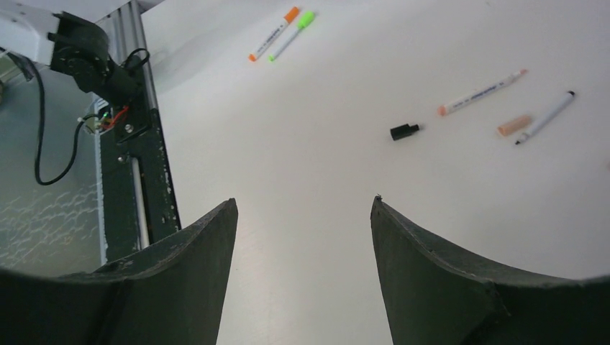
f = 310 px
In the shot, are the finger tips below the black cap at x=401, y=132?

yes

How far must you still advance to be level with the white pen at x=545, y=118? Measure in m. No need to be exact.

0.18

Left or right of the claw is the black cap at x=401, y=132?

right

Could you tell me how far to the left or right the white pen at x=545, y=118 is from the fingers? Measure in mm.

right: 266

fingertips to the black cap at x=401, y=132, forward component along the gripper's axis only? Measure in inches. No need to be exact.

8

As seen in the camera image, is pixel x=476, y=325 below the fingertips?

yes

